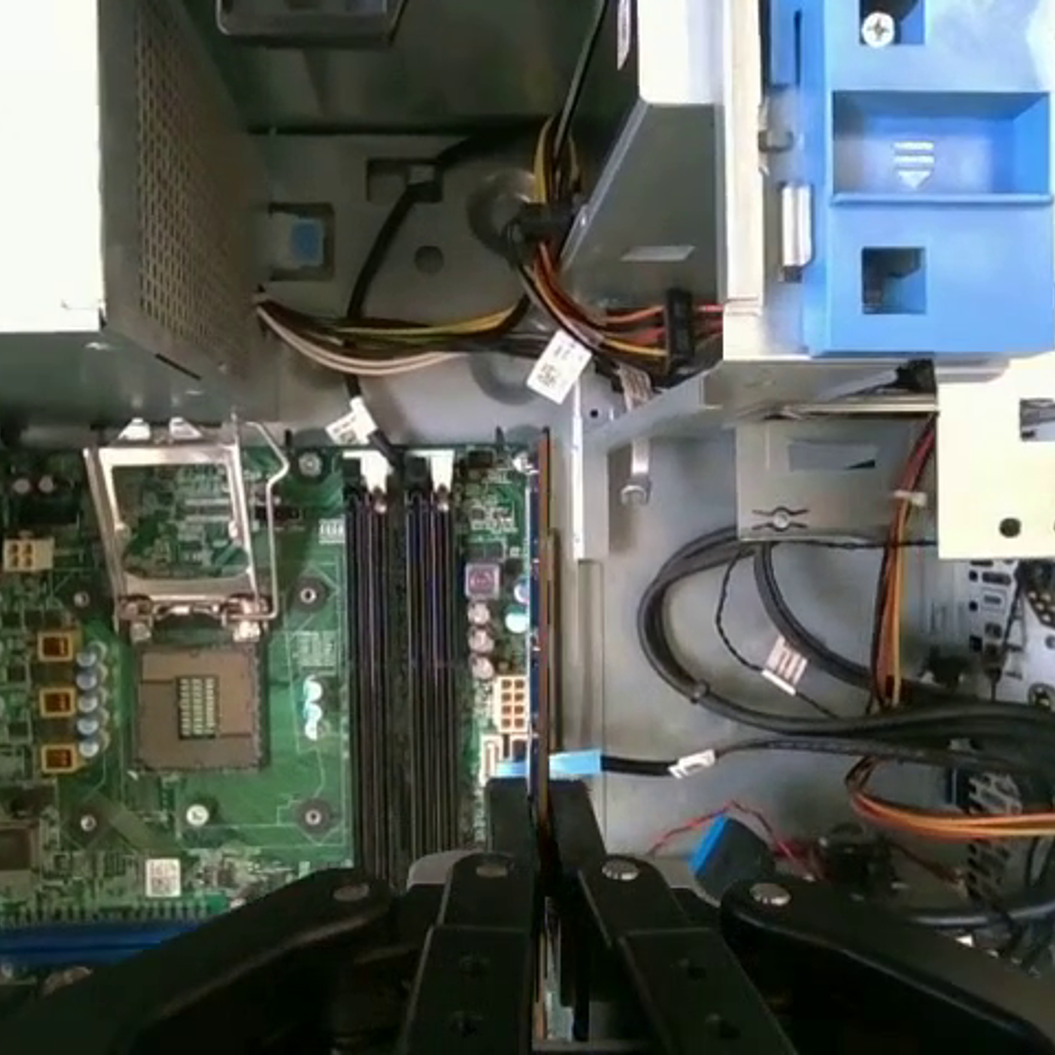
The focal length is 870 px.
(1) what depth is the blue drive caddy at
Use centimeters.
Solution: 14.5cm.
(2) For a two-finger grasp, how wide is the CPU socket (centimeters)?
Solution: 4.0cm.
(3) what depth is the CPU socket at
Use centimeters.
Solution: 28.8cm.
